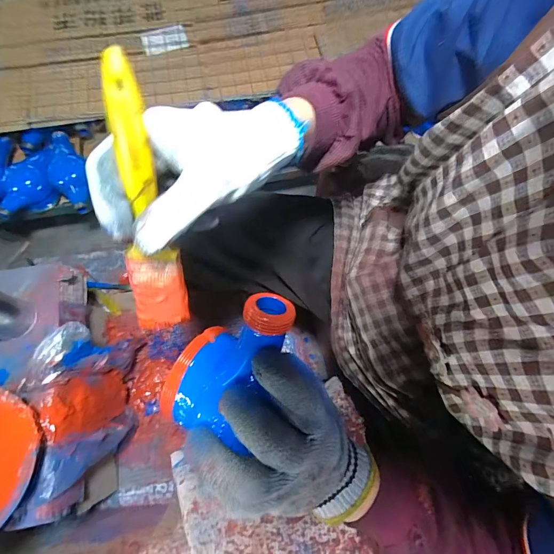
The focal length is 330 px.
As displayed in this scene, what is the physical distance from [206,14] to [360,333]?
90.0 centimetres

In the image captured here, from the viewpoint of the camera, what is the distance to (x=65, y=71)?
771mm

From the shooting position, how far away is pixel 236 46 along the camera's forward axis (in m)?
0.819

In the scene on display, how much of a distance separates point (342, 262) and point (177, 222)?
0.312 metres

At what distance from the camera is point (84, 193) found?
70.2cm

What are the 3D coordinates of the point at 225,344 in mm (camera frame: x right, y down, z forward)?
(-39, 51, 251)

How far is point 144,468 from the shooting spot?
704 mm

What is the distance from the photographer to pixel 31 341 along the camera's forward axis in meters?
0.529

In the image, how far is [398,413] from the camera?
1.307 ft

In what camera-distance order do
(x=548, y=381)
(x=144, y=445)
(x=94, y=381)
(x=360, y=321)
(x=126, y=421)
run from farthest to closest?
1. (x=144, y=445)
2. (x=126, y=421)
3. (x=94, y=381)
4. (x=360, y=321)
5. (x=548, y=381)

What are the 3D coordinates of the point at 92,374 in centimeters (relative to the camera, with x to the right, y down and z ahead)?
(-31.5, 16.7, 56.8)

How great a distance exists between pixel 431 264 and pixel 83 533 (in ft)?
2.374

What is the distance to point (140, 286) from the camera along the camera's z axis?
9.06 inches

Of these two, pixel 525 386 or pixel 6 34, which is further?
pixel 6 34

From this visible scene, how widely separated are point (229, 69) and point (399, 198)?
59.7cm

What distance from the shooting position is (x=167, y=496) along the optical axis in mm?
696

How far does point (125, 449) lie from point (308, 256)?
22.73 inches

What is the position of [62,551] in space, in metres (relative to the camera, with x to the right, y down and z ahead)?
(-0.339, 0.434, 0.527)

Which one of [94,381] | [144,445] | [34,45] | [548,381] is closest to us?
[548,381]

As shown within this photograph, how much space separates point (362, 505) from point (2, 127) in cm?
91.2

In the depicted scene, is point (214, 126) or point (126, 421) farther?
point (126, 421)

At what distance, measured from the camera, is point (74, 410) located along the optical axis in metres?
0.514

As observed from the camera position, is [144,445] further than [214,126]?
Yes
